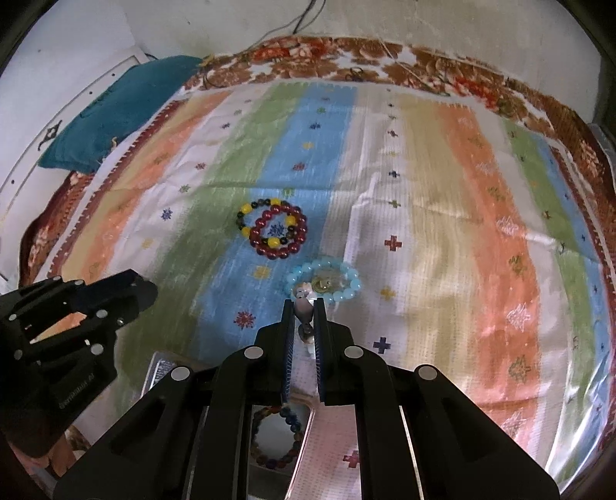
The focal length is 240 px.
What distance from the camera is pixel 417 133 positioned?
365mm

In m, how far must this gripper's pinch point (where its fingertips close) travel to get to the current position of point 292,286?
0.124

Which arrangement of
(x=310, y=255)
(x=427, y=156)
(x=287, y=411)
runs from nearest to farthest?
1. (x=287, y=411)
2. (x=310, y=255)
3. (x=427, y=156)

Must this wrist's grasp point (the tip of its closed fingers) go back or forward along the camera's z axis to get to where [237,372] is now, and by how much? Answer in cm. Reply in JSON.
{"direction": "back", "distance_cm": 6.1}

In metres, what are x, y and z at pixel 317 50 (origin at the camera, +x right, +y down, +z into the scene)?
(0.035, -0.688, 0.593)

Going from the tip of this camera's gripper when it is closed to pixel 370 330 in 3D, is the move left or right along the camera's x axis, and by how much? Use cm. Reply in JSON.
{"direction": "right", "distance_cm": 6.1}

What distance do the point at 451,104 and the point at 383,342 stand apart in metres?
0.584

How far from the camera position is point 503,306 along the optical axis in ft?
0.679

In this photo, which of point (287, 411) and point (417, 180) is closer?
point (287, 411)

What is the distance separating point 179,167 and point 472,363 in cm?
54.4

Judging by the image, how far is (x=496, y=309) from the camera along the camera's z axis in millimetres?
207

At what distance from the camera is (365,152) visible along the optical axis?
1.129 ft

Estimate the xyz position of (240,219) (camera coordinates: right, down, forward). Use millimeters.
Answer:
(-90, -43, 306)

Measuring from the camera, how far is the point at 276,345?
0.277 ft

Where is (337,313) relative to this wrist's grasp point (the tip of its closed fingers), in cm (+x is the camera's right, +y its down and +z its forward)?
(2.9, 2.6, 10.2)

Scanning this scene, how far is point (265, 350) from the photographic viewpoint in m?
0.080

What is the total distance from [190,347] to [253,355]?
0.197 meters

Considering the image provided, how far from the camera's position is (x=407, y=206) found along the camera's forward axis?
0.282 meters

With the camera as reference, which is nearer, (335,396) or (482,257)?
(335,396)

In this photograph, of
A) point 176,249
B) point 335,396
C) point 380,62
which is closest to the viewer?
point 335,396

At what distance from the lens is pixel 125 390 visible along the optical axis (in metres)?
0.189

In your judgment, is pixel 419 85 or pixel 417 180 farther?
pixel 419 85

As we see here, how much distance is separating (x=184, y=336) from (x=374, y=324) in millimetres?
206

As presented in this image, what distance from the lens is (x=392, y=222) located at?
0.272 metres

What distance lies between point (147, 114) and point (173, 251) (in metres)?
0.612

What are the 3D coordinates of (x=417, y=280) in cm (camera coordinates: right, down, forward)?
(11.9, 3.2, 23.7)

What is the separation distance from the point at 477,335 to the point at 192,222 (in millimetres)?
396
